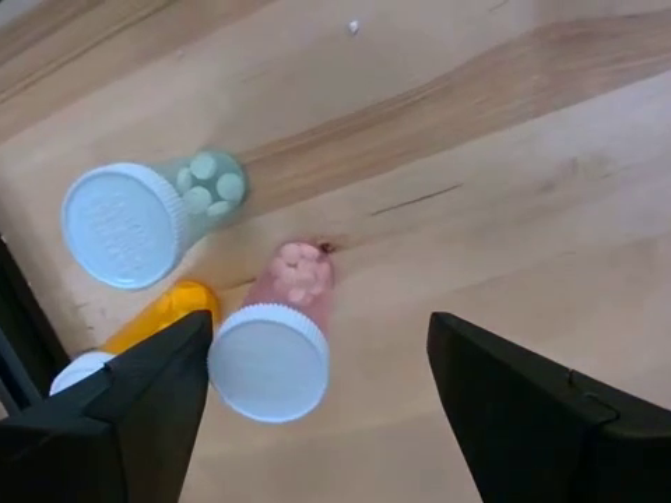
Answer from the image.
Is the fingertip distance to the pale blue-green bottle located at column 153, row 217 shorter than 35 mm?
No
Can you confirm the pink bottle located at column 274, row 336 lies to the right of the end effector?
No
